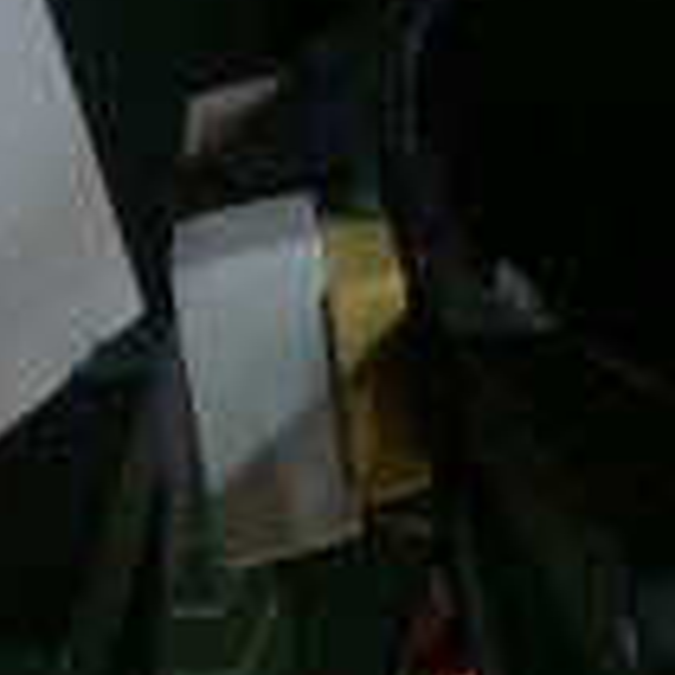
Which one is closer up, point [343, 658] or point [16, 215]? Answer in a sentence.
Between point [343, 658] and point [16, 215], the lens is nearest to point [16, 215].
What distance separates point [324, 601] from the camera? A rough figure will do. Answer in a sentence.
The distance from the camera to point [324, 601] comes out to 49cm.
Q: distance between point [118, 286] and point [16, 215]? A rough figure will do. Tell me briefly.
The straight-line distance between point [118, 286] and point [16, 215] is 5cm.
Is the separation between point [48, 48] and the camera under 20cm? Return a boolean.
false
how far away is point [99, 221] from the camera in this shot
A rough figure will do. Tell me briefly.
From the lens, point [99, 221] is about 35cm away.
